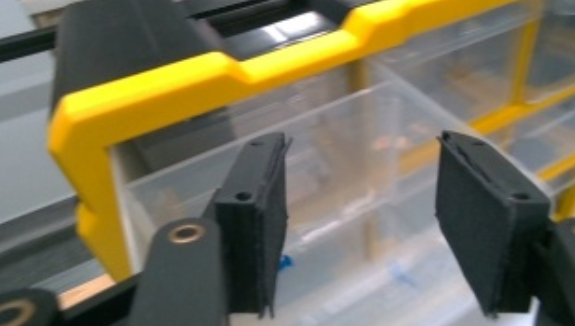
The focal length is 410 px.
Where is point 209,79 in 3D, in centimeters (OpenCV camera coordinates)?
(-3.0, -3.2, 15.6)

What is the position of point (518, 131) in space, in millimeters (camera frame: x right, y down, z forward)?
(166, -23, 276)

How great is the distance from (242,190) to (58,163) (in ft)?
0.332

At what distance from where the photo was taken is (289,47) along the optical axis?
176mm

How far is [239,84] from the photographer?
16.2cm

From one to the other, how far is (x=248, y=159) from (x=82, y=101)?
0.086m

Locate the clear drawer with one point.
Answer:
[363,149]

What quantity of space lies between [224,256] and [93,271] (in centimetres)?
142.7

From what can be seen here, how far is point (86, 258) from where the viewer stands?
1371mm

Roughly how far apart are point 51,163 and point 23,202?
176mm

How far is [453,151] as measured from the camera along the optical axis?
0.094 meters

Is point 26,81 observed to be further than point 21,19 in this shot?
Yes

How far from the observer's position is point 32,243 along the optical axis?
1455 mm

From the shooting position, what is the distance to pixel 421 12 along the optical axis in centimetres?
18.4

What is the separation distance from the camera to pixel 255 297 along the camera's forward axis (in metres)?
0.081

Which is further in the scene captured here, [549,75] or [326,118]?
[549,75]

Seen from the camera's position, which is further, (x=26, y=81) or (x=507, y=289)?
(x=26, y=81)

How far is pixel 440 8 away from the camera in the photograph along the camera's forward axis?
18.7 centimetres
